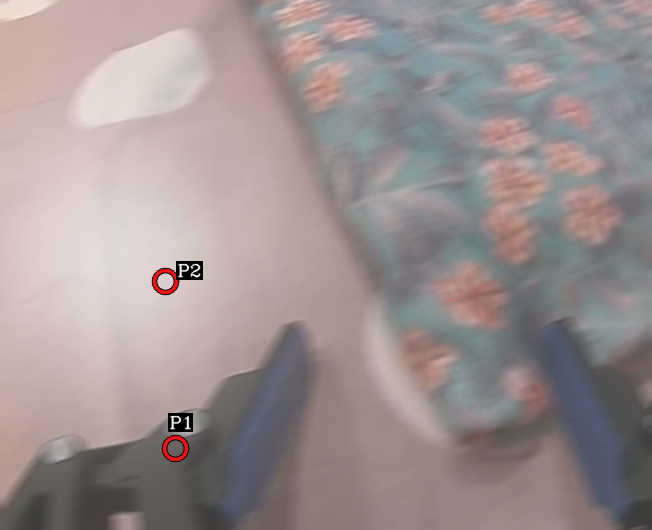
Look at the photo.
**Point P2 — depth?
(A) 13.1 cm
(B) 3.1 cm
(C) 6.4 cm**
(A) 13.1 cm

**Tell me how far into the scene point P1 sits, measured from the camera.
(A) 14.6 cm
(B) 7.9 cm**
(B) 7.9 cm

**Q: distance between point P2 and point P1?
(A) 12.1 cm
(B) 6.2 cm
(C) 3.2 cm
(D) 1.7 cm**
(B) 6.2 cm

